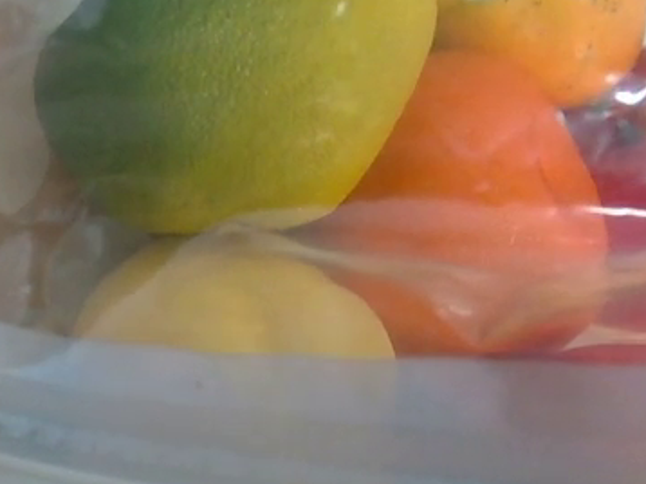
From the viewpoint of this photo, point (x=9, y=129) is 14.0cm away.
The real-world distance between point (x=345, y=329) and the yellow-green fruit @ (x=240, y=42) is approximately 5.5cm.
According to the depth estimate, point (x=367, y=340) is 12.9cm from the camera.
